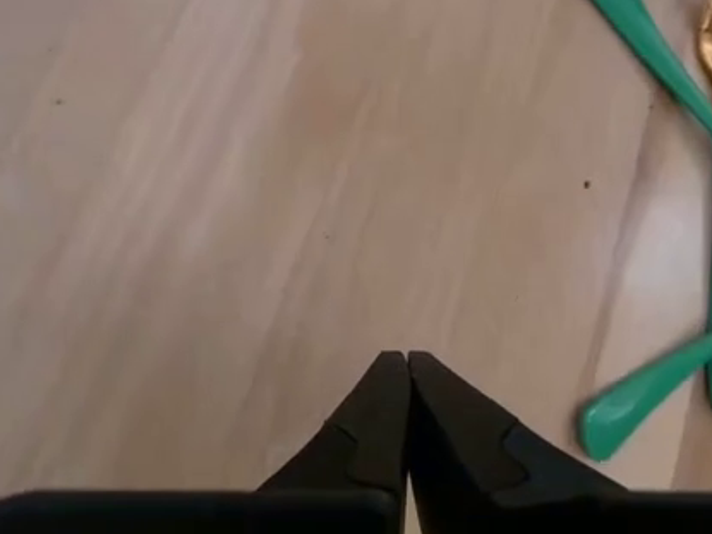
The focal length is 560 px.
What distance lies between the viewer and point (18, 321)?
11.2 centimetres

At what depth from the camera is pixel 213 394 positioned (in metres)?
0.125

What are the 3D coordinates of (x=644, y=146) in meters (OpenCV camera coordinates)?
(0.097, -0.040, 0.187)

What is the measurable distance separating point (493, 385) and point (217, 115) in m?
0.101

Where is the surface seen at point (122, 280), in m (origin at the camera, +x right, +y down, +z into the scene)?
(-0.051, 0.003, 0.120)

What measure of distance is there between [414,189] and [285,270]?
0.140 feet

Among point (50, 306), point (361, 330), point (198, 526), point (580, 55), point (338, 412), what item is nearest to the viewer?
point (198, 526)

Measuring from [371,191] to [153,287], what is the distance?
2.33 inches

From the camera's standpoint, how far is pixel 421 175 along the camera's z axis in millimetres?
152

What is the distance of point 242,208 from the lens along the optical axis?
0.435 feet

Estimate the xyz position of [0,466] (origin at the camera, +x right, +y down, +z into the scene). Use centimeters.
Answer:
(-7.0, 3.9, 10.8)

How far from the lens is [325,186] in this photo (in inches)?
5.56

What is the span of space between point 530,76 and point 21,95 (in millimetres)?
137

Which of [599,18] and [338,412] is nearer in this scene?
[338,412]

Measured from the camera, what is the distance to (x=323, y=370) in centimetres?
13.6

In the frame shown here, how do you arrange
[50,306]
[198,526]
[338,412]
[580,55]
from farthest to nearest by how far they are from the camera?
[580,55] → [50,306] → [338,412] → [198,526]

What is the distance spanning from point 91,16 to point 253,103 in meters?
0.039

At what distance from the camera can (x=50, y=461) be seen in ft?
0.365

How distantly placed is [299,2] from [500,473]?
0.126 meters

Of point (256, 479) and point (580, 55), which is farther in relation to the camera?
point (580, 55)

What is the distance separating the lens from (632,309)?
6.99 inches

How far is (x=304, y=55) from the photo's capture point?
0.143 m

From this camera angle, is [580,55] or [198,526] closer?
[198,526]
